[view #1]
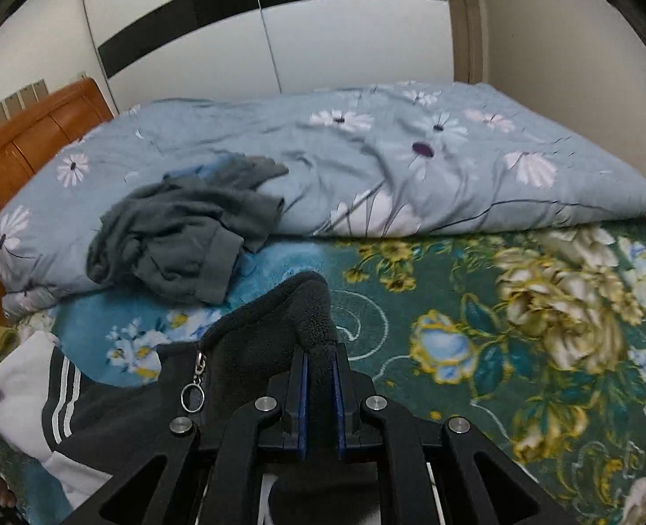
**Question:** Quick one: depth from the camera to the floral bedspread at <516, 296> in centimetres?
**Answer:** 27 centimetres

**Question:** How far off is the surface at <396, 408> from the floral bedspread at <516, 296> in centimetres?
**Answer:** 29 centimetres

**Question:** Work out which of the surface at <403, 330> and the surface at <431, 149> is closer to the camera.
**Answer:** the surface at <403, 330>

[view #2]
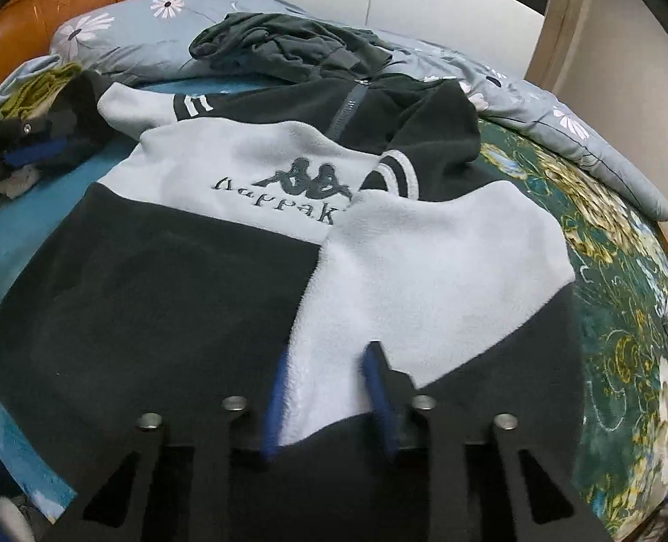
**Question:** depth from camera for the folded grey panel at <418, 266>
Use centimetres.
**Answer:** 15 centimetres

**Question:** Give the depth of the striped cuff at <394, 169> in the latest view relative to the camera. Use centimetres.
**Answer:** 18 centimetres

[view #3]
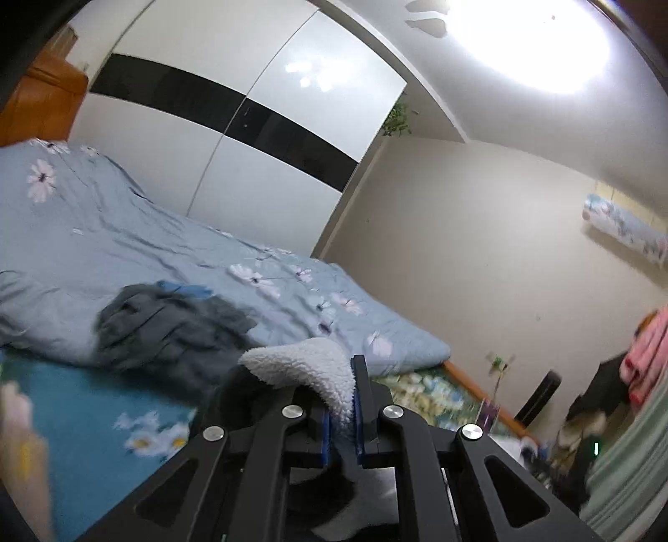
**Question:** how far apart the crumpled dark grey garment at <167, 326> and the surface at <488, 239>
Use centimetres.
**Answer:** 236 centimetres

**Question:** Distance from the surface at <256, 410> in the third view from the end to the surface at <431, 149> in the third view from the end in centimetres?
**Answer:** 47 centimetres

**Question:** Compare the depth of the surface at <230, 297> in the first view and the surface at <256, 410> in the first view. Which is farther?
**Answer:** the surface at <230, 297> in the first view

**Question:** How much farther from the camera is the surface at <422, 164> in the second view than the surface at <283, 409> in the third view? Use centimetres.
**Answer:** 11 centimetres

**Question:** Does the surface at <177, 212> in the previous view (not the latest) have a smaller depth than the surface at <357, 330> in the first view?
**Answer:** yes

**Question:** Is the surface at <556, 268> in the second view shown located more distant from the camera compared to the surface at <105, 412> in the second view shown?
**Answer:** yes

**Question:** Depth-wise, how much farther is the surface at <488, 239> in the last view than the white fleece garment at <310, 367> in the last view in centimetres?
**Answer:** 188 centimetres

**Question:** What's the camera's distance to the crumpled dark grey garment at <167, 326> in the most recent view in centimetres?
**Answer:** 35 centimetres

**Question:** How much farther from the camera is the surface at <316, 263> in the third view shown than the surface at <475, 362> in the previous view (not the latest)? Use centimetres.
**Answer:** 148 centimetres

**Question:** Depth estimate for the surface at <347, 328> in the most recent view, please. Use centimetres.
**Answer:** 84 centimetres

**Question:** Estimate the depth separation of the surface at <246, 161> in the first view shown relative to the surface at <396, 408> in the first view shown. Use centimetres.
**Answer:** 34 centimetres

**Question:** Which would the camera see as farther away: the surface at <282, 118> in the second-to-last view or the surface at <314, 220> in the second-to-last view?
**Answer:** the surface at <282, 118> in the second-to-last view

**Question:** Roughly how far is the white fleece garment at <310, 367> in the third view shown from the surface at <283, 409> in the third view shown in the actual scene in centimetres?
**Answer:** 2 centimetres

